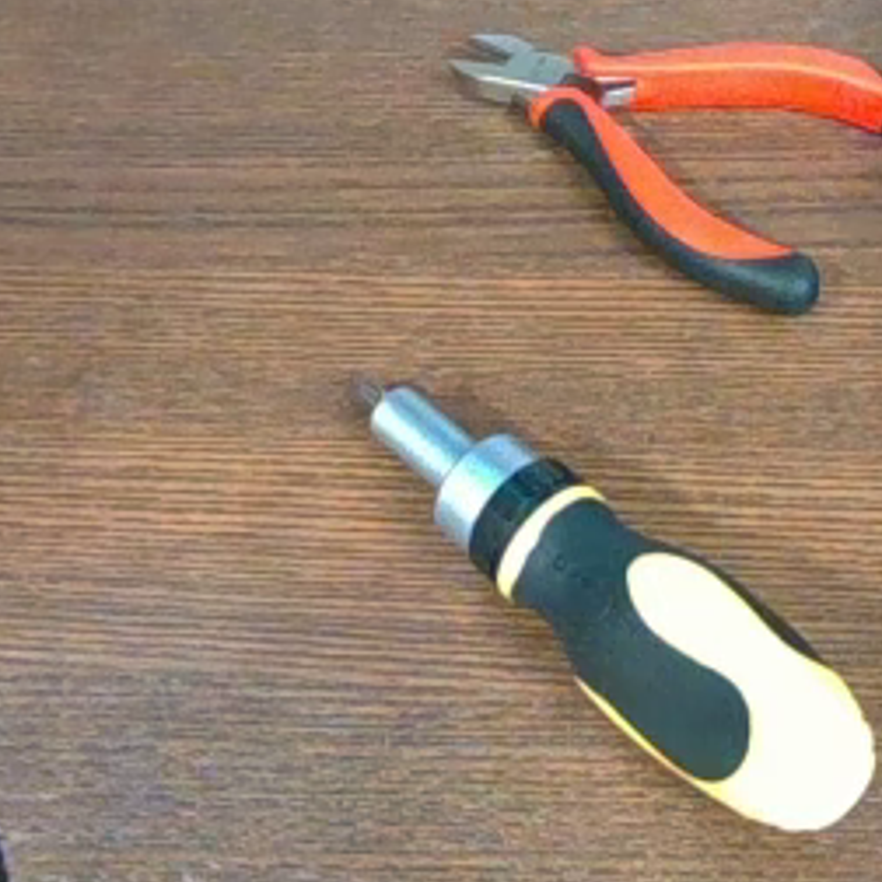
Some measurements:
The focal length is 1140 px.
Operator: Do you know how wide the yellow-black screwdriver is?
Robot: Approx. 24mm
